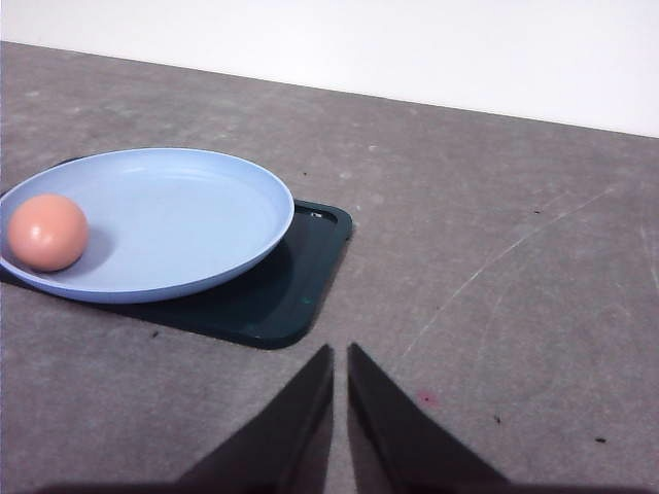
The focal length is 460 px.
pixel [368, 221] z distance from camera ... 40.0 centimetres
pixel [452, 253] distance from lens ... 37.1 centimetres
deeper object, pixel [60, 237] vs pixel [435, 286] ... Pixel [435, 286]
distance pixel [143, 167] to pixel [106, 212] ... 6.0 centimetres
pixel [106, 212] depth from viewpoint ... 35.6 centimetres
